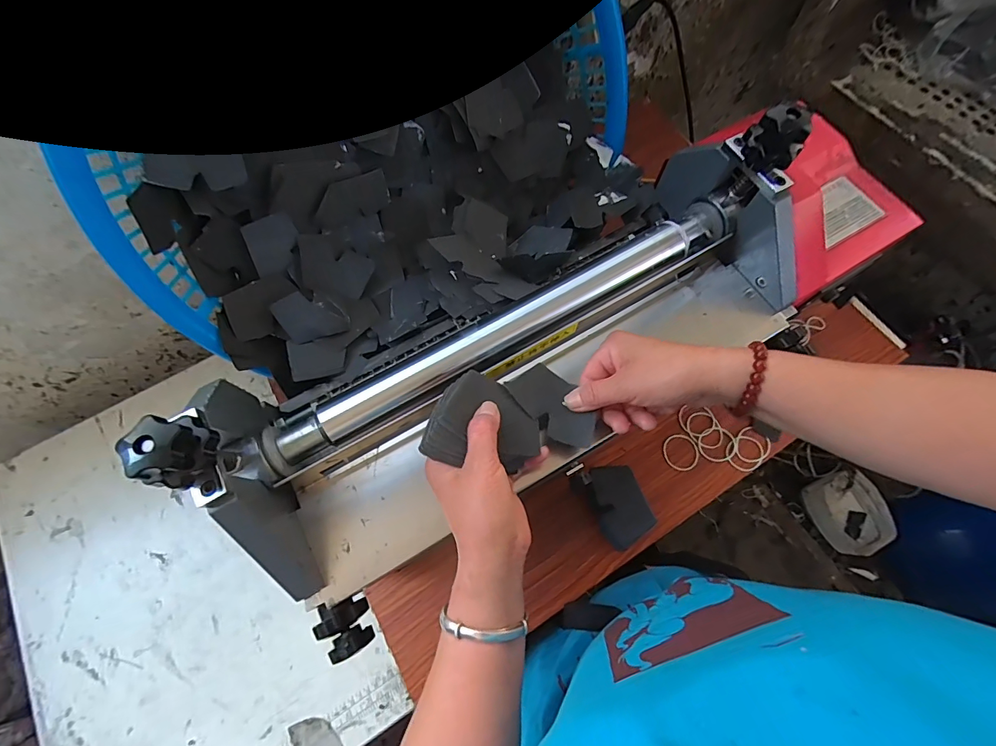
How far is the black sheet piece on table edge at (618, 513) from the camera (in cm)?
52.5
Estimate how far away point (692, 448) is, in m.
0.57
